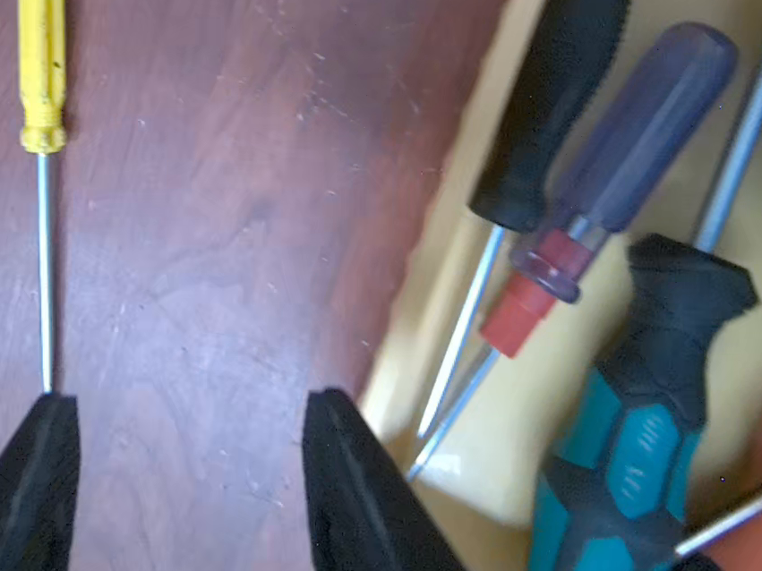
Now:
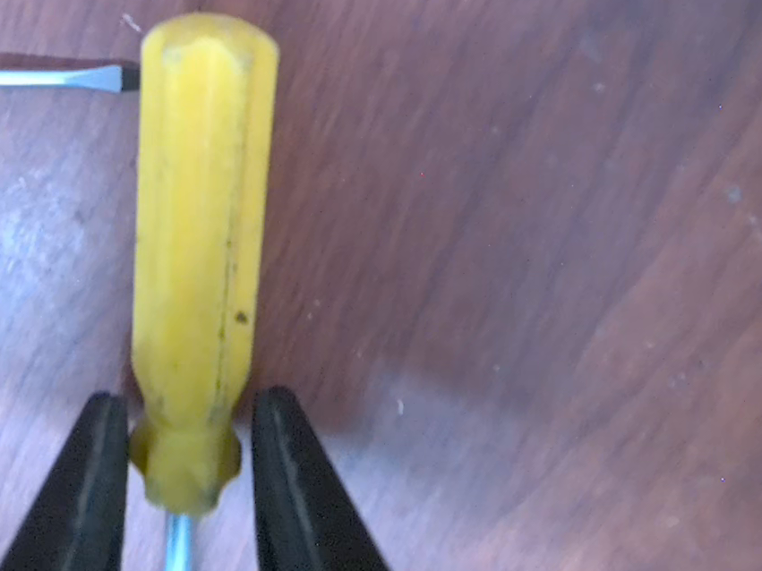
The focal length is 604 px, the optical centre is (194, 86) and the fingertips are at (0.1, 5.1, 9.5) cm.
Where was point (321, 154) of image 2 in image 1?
[100, 9]
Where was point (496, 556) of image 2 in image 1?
[194, 201]
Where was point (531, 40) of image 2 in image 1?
out of view
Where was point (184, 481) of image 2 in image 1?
[40, 139]
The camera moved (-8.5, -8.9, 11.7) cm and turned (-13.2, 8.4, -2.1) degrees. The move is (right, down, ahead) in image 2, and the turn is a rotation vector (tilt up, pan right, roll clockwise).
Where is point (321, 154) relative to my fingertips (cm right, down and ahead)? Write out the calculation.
Same point in image 1: (100, 9)
Lens distortion: small
With the camera's turn undone = (100, 9) rotated by (13.2, -8.4, 2.1) degrees = (3, -151)
Parallax in x = 3 - 321 = -318 px
Pixels from centre = 3 - 194 = -191 px
Depth = (focal length · move right - pixels from centre · move ahead) / parallax = (604 · (-8.5) - (-191) · 11.7) / (-318) = (-5134 - (-2234.7)) / (-318) = -2899.3 / (-318) = 9.1 cm
Right of the camera = (x - centre x) · depth / focal length = (321 - 194) · 9.1 / 604 = 1.9 cm
Down from the camera = (y - centre y) · depth / focal length = (154 - 86) · 9.1 / 604 = 1.0 cm
From the fingertips = (right, down, depth) - fingertips = (1.9, 1.0, 9.1) - (0.1, 5.1, 9.5) = (1.8, -4.1, -0.4) cm
Between the fingers? no
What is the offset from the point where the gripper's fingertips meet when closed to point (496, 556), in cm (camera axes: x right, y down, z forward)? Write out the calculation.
Same point in image 1: (194, 201)
Lens distortion: small
With the camera's turn undone = (194, 201) rotated by (13.2, -8.4, 2.1) degrees = (104, 59)
Parallax in y = 59 - 556 = -497 px
Pixels from centre = 59 - 86 = -27 px
Depth = (focal length · move down - pixels from centre · move ahead) / parallax = (604 · (-8.9) - (-27) · 11.7) / (-497) = (-5375.6 - (-315.9)) / (-497) = -5059.7 / (-497) = 10.2 cm
Right of the camera ≈ 5.1 cm
Down from the camera ≈ 7.4 cm
From the fingertips = (right, down, depth) - fingertips = (5.1, 7.4, 10.2) - (0.1, 5.1, 9.5) = (5.0, 2.3, 0.7) cm
Between the fingers? no
